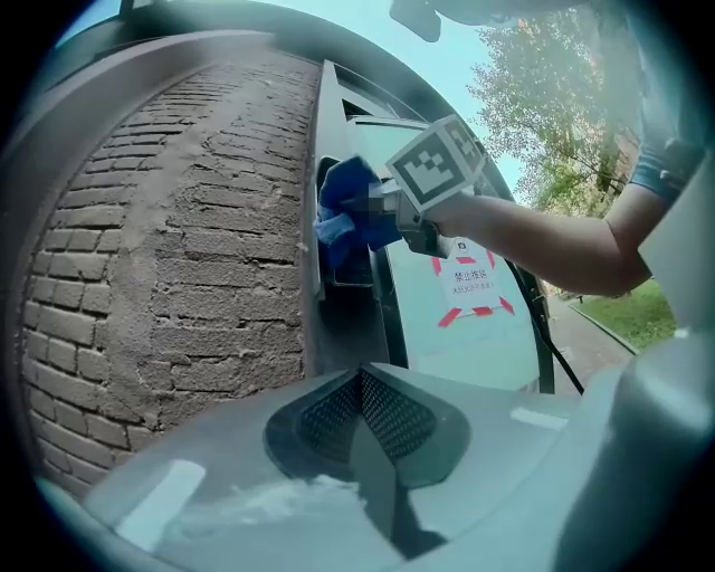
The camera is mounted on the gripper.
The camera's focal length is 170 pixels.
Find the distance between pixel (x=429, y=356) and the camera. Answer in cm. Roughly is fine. About 49 centimetres.
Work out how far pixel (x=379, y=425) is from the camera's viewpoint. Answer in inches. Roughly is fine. About 3 inches.
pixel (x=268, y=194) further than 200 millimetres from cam Yes.
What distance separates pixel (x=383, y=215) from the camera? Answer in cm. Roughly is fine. About 22 centimetres.
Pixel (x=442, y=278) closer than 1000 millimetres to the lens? Yes.
